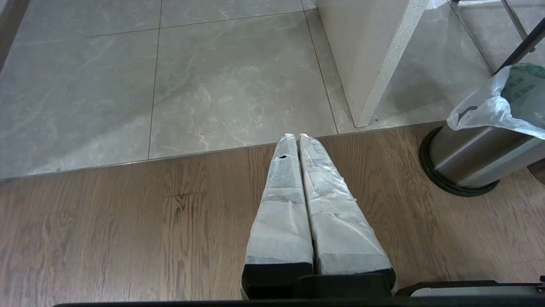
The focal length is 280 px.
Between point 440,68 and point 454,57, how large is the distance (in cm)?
8.0

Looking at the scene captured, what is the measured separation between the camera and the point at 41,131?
928 mm

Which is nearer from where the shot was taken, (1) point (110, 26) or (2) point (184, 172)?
(2) point (184, 172)

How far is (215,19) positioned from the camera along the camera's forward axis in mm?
1153

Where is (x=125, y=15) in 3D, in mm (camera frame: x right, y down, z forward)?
(-627, -616, 1180)

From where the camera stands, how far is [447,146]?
2.363 feet

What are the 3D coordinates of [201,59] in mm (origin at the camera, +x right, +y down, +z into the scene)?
(-268, -376, 1051)

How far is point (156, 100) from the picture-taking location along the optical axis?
0.971 m

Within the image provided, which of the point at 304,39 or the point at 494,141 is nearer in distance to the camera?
the point at 494,141

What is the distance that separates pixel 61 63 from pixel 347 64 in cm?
107.4

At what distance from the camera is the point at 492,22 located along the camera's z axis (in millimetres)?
1083

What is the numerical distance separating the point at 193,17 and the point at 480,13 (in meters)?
1.183

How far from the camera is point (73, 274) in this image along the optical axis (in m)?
0.732

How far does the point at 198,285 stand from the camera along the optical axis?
712 millimetres

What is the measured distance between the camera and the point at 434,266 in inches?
28.02

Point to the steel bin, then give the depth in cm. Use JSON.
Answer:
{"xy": [472, 158], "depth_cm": 65.3}

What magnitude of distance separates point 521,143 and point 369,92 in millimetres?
343

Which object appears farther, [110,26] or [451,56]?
[110,26]
